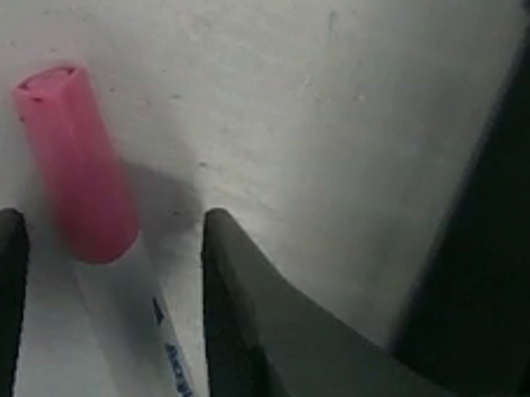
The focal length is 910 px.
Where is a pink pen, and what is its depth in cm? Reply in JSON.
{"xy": [78, 162], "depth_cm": 14.3}
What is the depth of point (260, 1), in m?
0.147
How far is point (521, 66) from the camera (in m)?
0.152
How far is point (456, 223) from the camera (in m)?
0.160
